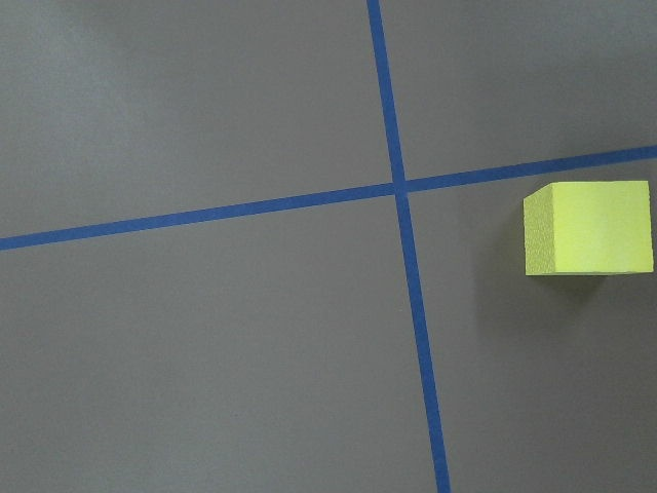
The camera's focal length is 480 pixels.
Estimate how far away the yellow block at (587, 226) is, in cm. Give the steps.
Actual span ≈ 6.1 cm
Edges: (587, 181), (589, 274)
Span in pixels = √((589 − 587)² + (274 − 181)²) = 93 px
Distance = focal length × actual span ÷ span in pixels = 480 × 6.1 ÷ 93 = 31.5 cm
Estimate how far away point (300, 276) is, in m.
0.386
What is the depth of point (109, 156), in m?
0.405
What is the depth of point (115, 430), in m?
0.390
